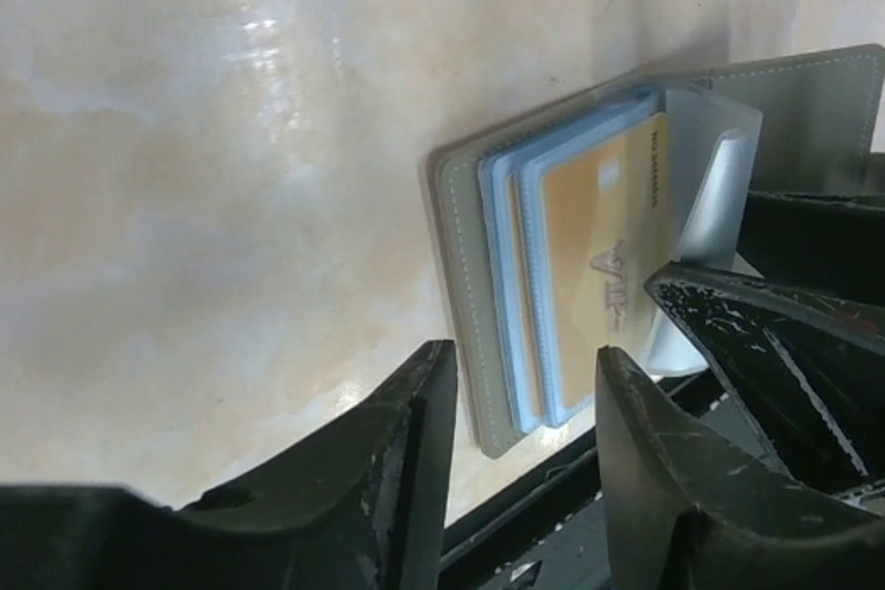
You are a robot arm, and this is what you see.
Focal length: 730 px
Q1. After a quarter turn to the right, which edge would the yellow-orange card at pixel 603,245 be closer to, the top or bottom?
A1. bottom

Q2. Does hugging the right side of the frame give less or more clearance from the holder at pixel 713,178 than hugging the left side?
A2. less

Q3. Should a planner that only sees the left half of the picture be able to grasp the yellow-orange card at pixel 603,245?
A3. no

